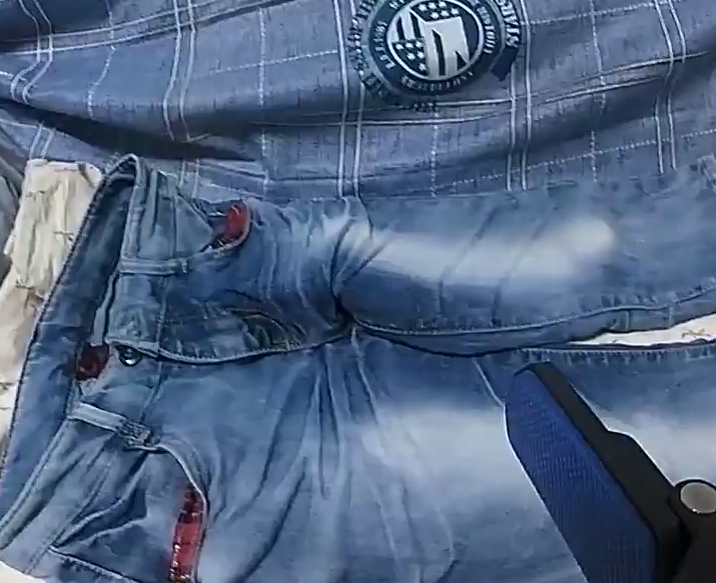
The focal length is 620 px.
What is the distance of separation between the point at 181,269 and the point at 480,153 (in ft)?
0.907

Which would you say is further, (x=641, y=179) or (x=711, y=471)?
(x=641, y=179)

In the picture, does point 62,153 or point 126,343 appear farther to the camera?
point 62,153

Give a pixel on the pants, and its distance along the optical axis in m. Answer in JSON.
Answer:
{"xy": [347, 444], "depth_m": 0.362}

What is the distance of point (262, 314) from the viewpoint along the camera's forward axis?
0.428m

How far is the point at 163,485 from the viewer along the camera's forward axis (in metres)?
0.322

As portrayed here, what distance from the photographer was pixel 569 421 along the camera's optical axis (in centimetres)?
9.9

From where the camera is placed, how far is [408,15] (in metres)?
0.514

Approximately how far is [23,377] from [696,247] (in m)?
0.530

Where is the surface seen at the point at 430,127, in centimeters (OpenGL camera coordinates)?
(6.8, 14.3, -53.3)

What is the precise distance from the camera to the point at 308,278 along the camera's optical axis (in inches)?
16.21

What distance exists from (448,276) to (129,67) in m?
0.359

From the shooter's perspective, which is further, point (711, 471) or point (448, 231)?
point (448, 231)

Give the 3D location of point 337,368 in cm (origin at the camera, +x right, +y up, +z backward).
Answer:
(-1.3, -5.2, -41.6)

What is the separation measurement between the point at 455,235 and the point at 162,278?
246mm

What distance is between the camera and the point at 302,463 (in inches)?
13.72

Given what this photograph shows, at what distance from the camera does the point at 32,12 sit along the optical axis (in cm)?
50.3

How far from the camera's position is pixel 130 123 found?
510 mm
